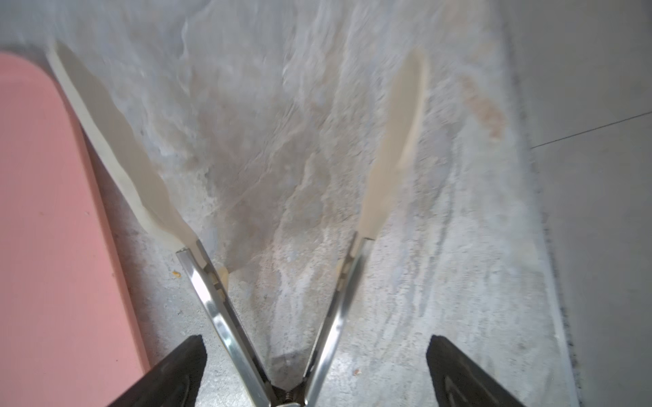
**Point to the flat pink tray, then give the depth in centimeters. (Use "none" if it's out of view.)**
(46,247), 13.4 cm

